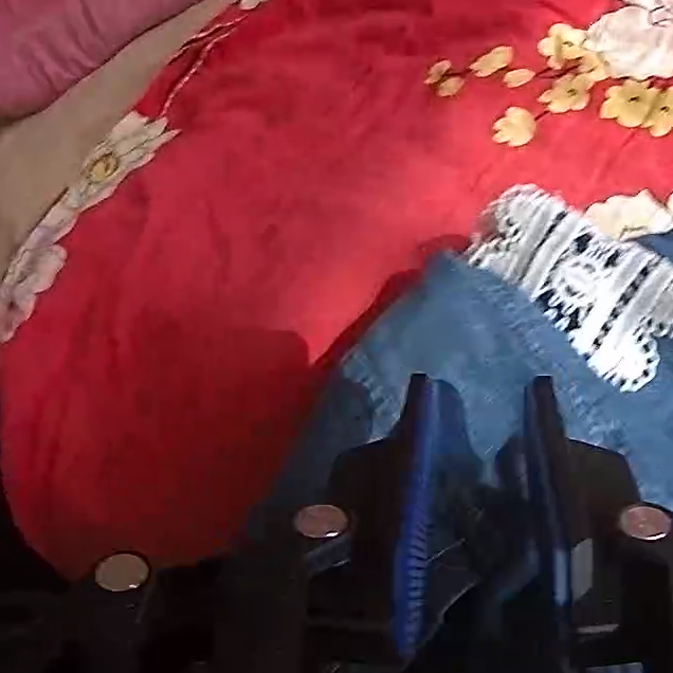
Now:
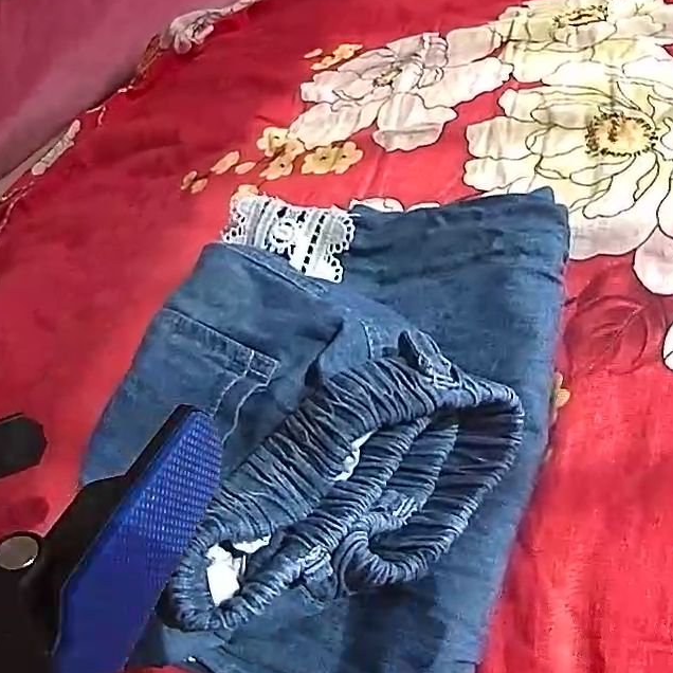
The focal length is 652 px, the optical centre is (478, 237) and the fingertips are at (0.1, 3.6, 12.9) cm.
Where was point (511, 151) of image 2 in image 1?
out of view
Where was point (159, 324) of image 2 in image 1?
[348, 379]
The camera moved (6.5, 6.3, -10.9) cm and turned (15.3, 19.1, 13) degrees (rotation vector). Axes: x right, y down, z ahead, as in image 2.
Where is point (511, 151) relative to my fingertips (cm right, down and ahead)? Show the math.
In image 1: out of view, so can't triangulate
Estimated depth ≈ 35.7 cm
Right of the camera = (x − centre x) × depth ÷ focal length = (511 − 478) × 35.7 ÷ 652 = 1.8 cm
Down from the camera = (y − centre y) × depth ÷ focal length = (151 − 237) × 35.7 ÷ 652 = -4.7 cm
From the fingertips = (right, down, depth) − fingertips = (1.8, -4.7, 35.7) − (0.1, 3.6, 12.9) = (1.7, -8.3, 22.8) cm
Is that point where the fingertips would close? no
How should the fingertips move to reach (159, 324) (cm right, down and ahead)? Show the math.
In image 1: (348, 379)
Lens distortion: significant, but it mostly cancels in the depth
With the camera's turn undone = (348, 379) rotated by (-15.3, -19.1, -13) degrees = (135, 676)
Shift in y = 676 − 324 = 352 px
Pixels from centre = 676 − 237 = 439 px
Depth = (focal length × move down − pixels from centre × move ahead) ÷ shift = (652 × 6.3 − 439 × (-10.9)) ÷ 352 = (4107.6 − (-4785.1)) ÷ 352 = 8892.7 ÷ 352 = 25.3 cm
Right of the camera ≈ -13.7 cm
Down from the camera ≈ 3.7 cm
From the fingertips = (right, down, depth) − fingertips = (-13.7, 3.7, 25.3) − (0.1, 3.6, 12.9) = (-13.8, 0.1, 12.4) cm
Is that point where the fingertips would close? no
